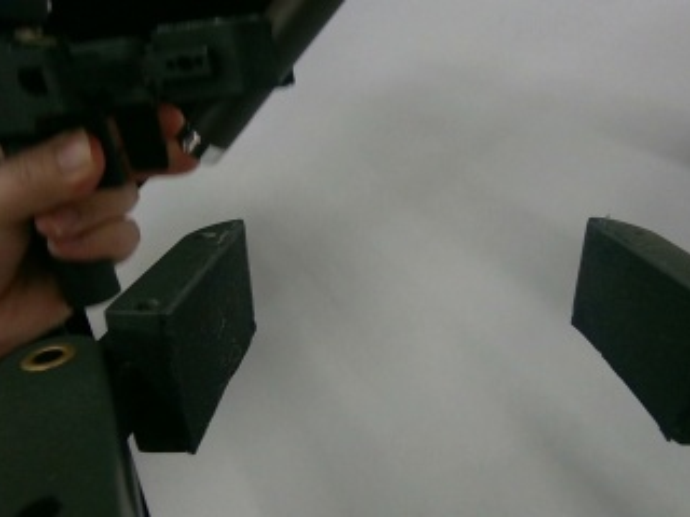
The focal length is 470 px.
farther from camera: the point at <423, 266> or the point at <18, 365>? Reply in plain English. -> The point at <423, 266>, I'd say.
What's the depth of the point at <98, 104> in this frame? No need to be exact. Reply in plain English. -> It's 16 centimeters away.
So how far away from us is the point at <484, 225> in this picture? No need to be exact. Reply in plain English. -> About 23 centimeters from the camera.
Compared with the point at <266, 347>, is the point at <272, 490> closer to the camera? Write 1 for yes and 0 for no. -> 1
Report the depth value at the point at <544, 315>. No need to be exact. Reply in plain English. -> Roughly 19 centimeters from the viewpoint.
In three-dimensional space, how far apart are the point at <18, 365> and the point at <266, 347>? No need to be exact. Reply in plain English. -> They're about 20 centimeters apart.
Taking depth into account, what's the distance between the point at <544, 315> and the point at <272, 490>? No need to be exact. Reply in plain English. -> approx 14 centimeters
